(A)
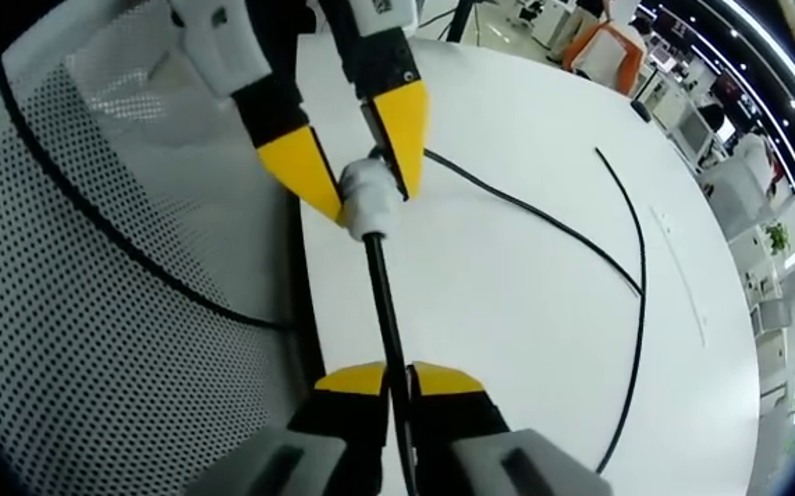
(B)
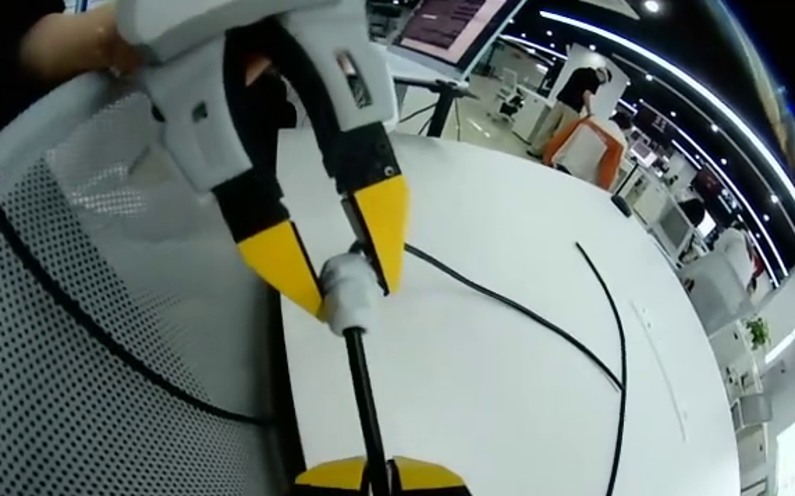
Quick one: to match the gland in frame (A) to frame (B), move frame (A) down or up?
down
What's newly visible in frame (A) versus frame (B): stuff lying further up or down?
down
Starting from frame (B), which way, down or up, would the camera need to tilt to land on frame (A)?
down
